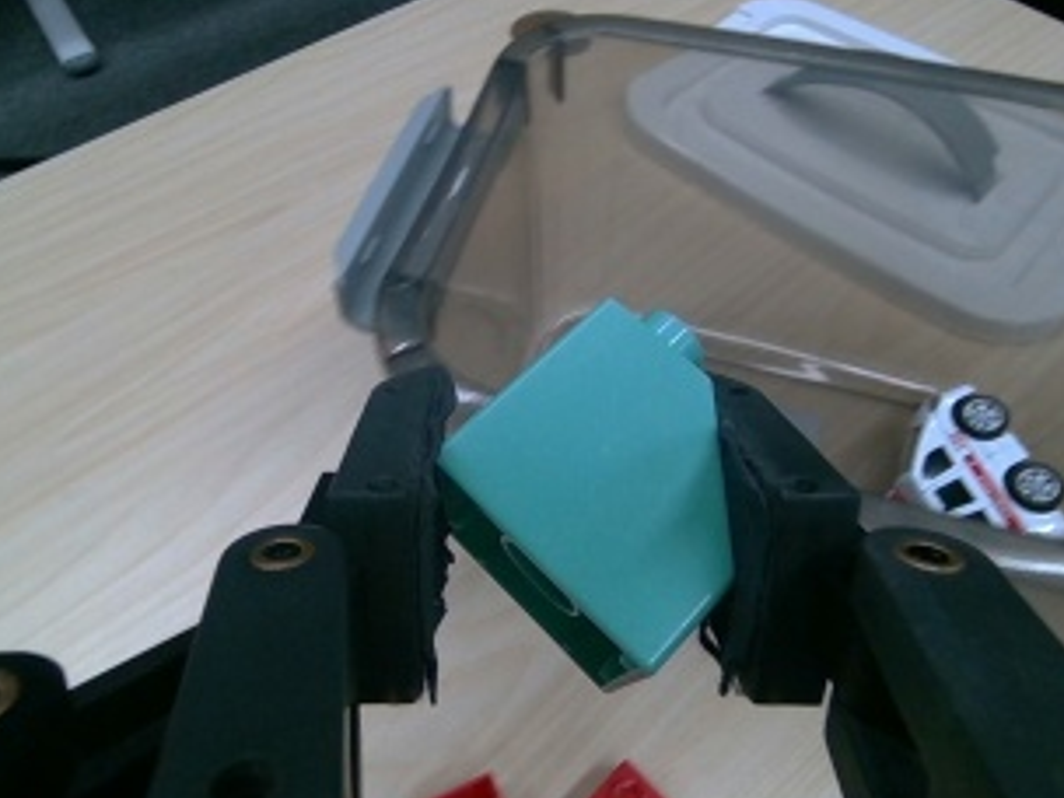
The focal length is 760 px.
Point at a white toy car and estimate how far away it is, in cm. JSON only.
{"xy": [981, 460], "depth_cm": 25.4}
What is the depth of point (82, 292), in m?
0.358
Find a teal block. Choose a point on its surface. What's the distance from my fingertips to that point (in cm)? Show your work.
Where the fingertips would meet: pixel (561, 446), depth ≈ 11.4 cm
Teal block: pixel (593, 484), depth ≈ 9.0 cm
Ahead = object depth - fingertip depth = 9.0 - 11.4 = -2.4 cm
Right of the fingertips ≈ 0.2 cm
Down from the fingertips ≈ 0.3 cm
Total distance = √(ahead² + right² + down²) = √((-2.4)² + 0.2² + 0.3²) = 2.4 cm
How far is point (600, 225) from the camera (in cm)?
31.3
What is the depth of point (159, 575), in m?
0.281
